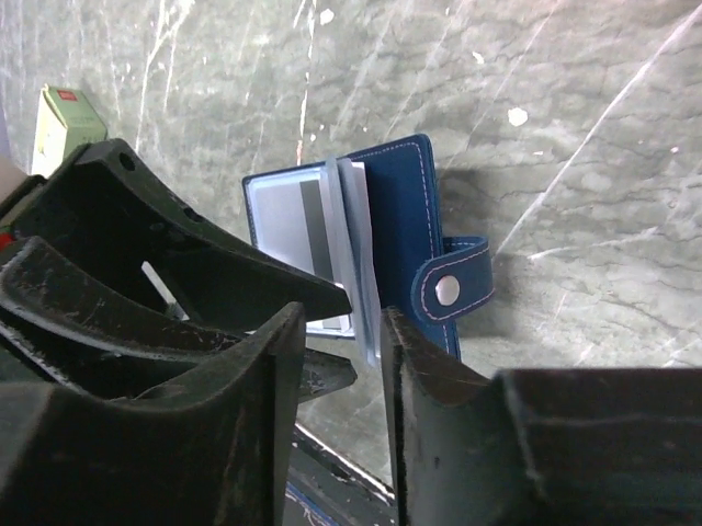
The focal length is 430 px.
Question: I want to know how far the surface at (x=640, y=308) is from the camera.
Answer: 16.2cm

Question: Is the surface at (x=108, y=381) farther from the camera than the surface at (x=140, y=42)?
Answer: nope

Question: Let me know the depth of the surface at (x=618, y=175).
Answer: 15.7cm

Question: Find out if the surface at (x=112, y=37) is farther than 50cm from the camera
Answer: nope

